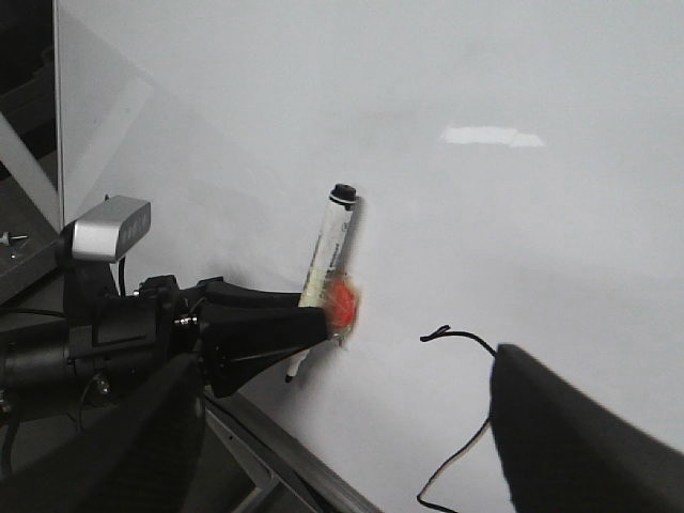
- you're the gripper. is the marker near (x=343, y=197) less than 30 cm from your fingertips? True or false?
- true
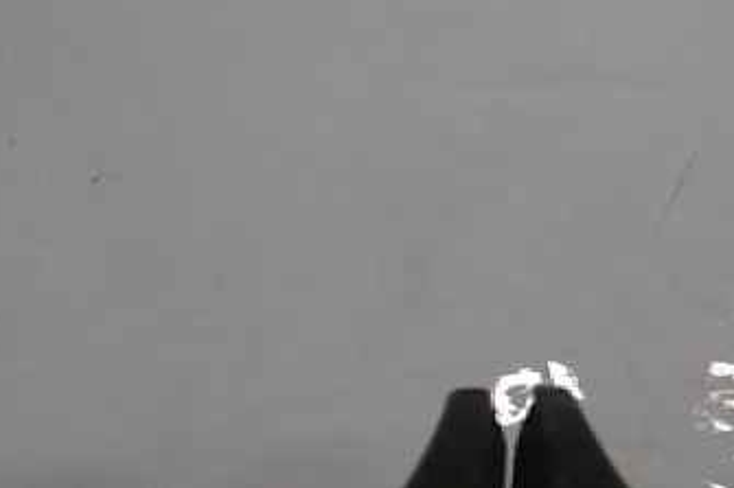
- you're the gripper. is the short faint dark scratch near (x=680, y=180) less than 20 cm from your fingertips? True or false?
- true
